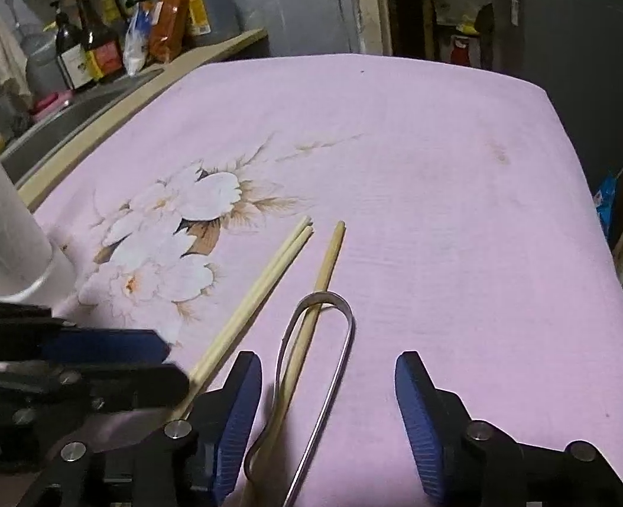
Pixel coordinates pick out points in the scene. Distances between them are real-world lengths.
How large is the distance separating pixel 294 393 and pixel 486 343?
0.257ft

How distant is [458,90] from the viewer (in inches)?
11.53

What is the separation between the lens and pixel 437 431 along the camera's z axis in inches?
2.99

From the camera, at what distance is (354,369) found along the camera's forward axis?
0.135 m

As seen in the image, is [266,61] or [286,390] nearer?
[286,390]

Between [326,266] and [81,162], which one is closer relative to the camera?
[326,266]

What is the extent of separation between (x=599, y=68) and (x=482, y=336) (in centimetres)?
109.0

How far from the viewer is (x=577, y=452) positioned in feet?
0.189

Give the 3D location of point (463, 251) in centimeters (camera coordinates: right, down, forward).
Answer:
(7.2, -0.2, 16.4)

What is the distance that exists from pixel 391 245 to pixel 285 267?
5.3cm

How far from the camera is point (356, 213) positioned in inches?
7.73

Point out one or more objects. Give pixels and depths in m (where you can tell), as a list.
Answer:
- single chopstick (321, 287): 0.164 m
- cloth-covered table (475, 204): 0.185 m
- printed flowers (174, 239): 0.209 m
- cup (2, 239)

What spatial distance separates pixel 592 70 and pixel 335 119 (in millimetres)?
979

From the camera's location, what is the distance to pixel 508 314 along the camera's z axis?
0.135 meters

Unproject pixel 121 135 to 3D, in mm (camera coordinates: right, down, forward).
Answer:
(-223, -140, 369)

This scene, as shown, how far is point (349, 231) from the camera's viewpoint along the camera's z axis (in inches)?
7.42

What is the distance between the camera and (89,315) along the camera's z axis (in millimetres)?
177

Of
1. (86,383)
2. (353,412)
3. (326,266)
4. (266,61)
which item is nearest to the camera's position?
(86,383)
